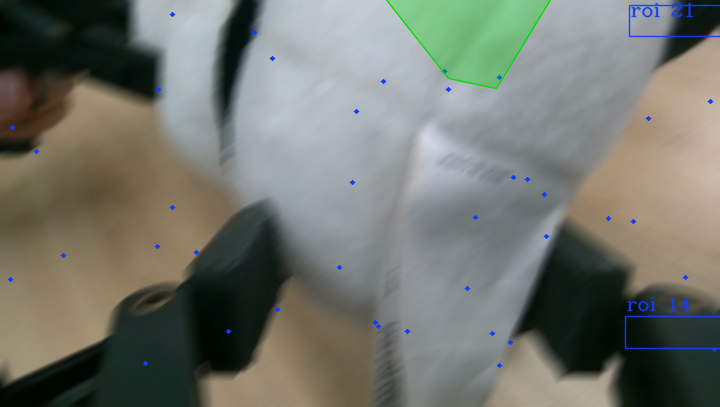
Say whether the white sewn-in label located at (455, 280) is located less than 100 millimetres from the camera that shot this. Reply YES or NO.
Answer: YES.
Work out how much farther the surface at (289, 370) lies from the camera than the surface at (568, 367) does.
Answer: 117 millimetres.
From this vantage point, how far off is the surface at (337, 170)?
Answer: 98 millimetres.
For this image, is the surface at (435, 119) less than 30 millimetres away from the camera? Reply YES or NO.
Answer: NO.
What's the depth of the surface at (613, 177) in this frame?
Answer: 213 millimetres.
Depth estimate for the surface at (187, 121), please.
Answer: 152 millimetres.
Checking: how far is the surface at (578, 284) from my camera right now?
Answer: 68 millimetres.
